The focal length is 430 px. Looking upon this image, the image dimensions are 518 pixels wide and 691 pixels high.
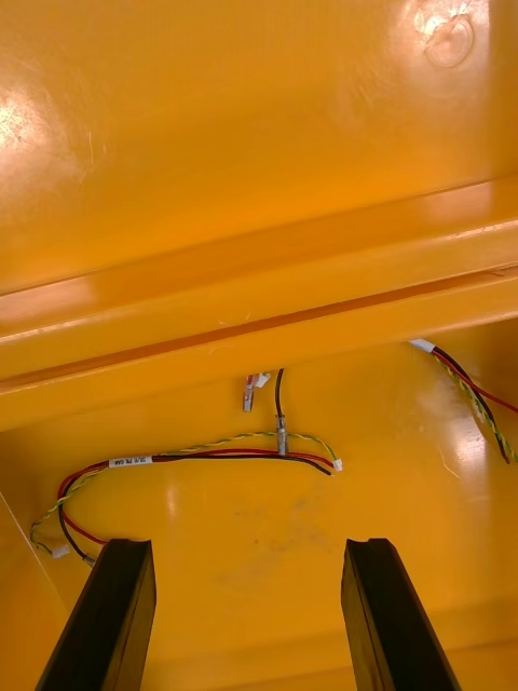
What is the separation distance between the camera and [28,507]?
23.9 centimetres

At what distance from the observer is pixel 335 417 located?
22.4 centimetres

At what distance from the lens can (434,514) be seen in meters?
0.250

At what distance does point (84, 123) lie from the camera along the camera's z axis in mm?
172

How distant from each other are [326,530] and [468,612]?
0.415 ft

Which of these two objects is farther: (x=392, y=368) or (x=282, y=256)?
(x=392, y=368)

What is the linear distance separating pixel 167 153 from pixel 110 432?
140 mm

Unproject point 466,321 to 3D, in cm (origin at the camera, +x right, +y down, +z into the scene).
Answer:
(7.2, -0.8, 14.0)

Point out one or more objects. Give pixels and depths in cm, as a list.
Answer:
- yellow bin (260, 131): 17.6 cm

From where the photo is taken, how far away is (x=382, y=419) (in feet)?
0.741

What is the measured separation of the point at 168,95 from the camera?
170 mm

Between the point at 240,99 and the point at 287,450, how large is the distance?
0.545 feet

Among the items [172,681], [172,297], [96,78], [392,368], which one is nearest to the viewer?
[172,297]

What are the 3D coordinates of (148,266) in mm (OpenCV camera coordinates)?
(-43, -34, 182)

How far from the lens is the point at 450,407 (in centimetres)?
22.4

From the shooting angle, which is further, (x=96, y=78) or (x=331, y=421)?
(x=331, y=421)

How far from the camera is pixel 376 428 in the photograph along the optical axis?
0.228 meters

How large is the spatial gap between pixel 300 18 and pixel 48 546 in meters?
0.294
